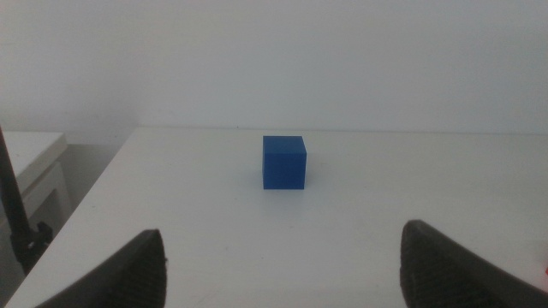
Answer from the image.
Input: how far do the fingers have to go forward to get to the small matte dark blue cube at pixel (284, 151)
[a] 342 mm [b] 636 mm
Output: [a]
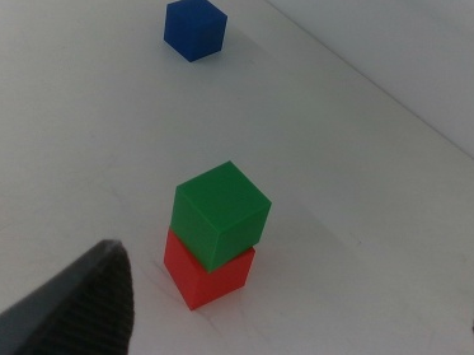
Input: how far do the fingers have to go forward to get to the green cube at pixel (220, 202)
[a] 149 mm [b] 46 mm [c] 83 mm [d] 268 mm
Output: [d]
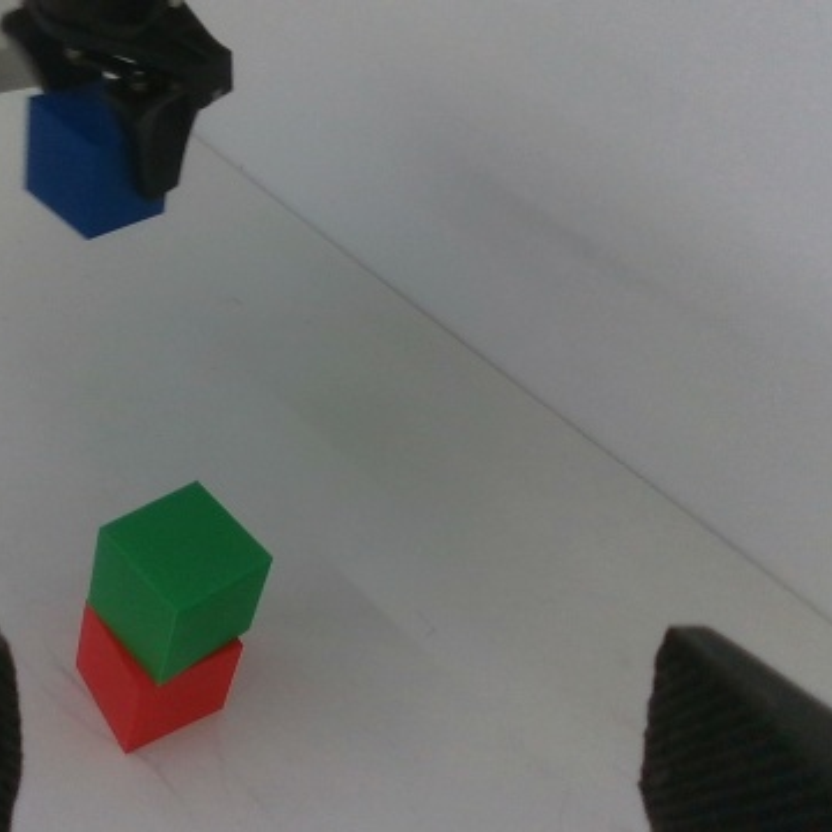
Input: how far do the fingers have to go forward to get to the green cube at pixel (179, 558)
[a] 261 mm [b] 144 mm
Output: [a]
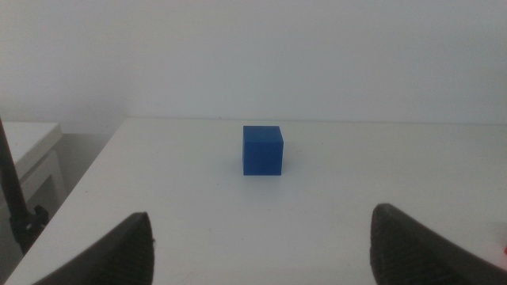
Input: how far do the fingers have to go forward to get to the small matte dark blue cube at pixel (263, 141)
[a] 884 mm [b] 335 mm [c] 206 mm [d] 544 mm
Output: [b]
